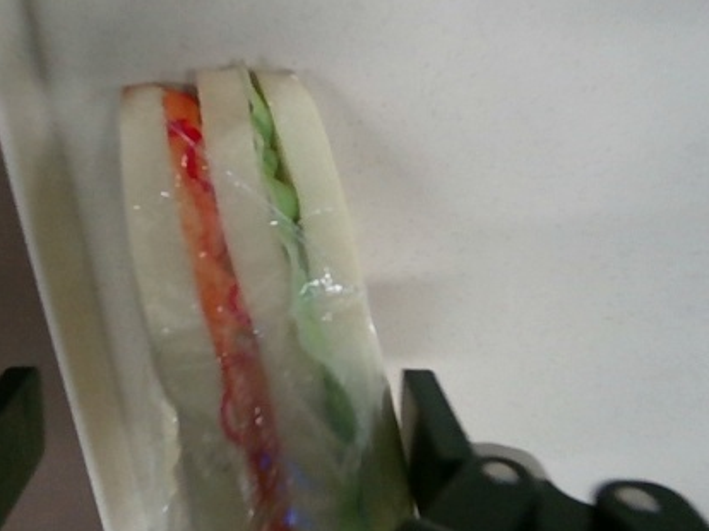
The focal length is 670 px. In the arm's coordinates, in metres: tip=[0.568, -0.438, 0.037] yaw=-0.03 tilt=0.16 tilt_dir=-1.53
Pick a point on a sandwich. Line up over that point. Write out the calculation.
Sandwich: pixel (245, 316)
Spot straight below the gripper: (226, 382)
Gap right in the image ~ 0.005 m
Gap up in the image ~ 0.030 m
Image right, in the arm's axes = (cos(yaw), sin(yaw)) = (cos(-0.03), sin(-0.03)) = (1.000, -0.030)
Image up, in the arm's axes = (-sin(yaw), cos(yaw)) = (0.030, 1.000)
Move = gap right * image right + gap up * image up = 0.005 * (1.000, -0.030) + 0.030 * (0.030, 1.000) = (0.006, 0.030) m
New position = tip + move = (0.568, -0.438) + (0.006, 0.030) = (0.574, -0.408) m
Length of the move = sqrt(0.006**2 + 0.030**2) = 0.031 m
Already lined up (within 0.02 m)? 0.031 >= 0.02, so no
